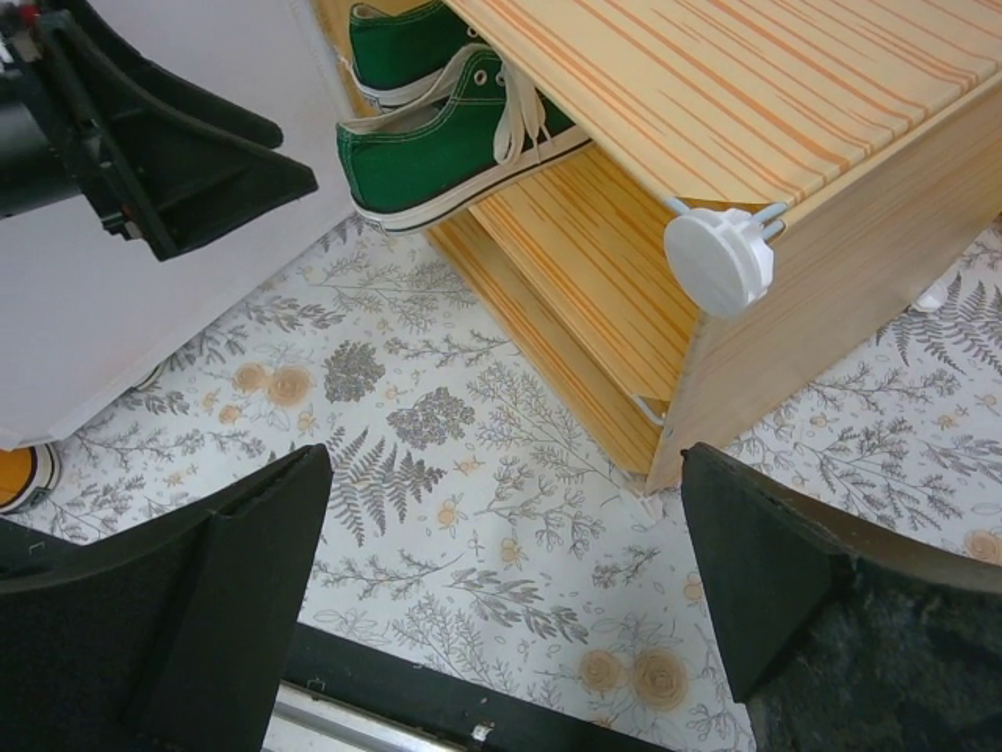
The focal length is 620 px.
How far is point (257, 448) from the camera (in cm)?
53.0
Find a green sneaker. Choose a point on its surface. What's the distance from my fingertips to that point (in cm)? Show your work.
Where the fingertips would meet: at (503, 460), depth ~ 14.9 cm
Green sneaker: at (423, 160), depth ~ 38.8 cm
Ahead = object depth - fingertip depth = 38.8 - 14.9 = 23.9 cm
Right of the fingertips ~ -5.2 cm
Down from the fingertips ~ -16.0 cm
Total distance = sqrt(ahead**2 + right**2 + down**2) = sqrt(23.9**2 + (-5.2)**2 + (-16.0)**2) = 29.2 cm
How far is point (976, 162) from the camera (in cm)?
26.9
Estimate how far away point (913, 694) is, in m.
0.065
